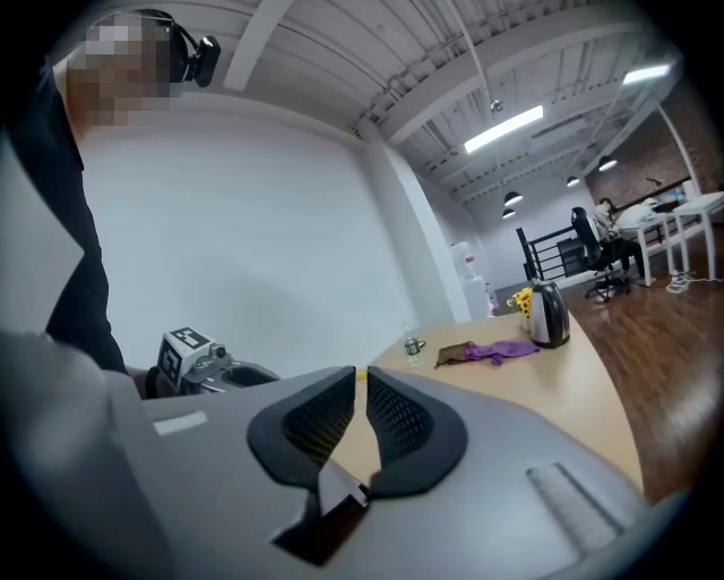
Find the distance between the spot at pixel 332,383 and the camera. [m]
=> It's about 0.084 metres away.
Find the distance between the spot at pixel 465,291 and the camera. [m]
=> It's about 1.788 metres away.
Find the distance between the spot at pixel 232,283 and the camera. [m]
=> It's about 0.604 metres away.
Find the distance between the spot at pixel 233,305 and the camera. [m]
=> It's about 0.588 metres away.
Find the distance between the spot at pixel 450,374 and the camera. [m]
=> It's about 0.568 metres away.
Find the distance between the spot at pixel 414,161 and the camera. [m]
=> It's about 2.512 metres away.
